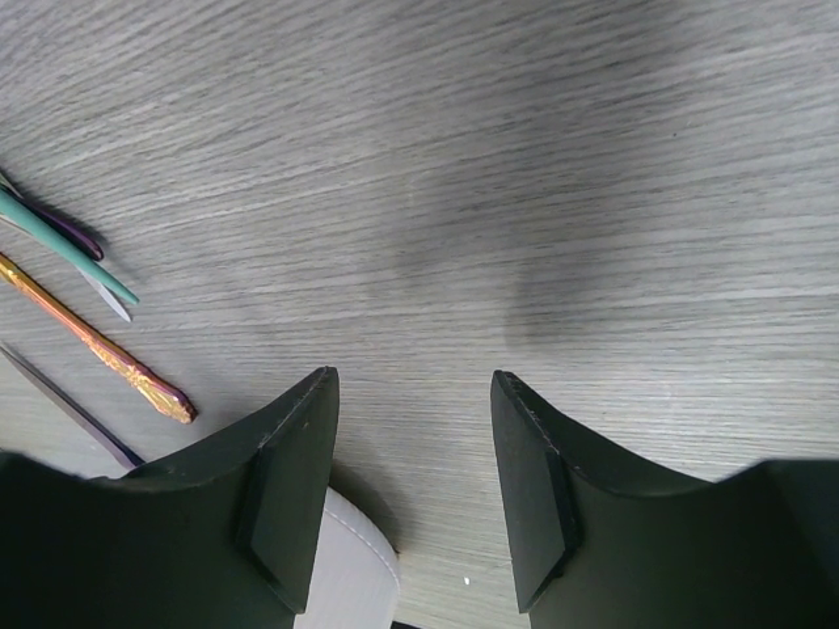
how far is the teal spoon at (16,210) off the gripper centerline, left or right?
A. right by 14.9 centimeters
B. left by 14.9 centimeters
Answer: B.
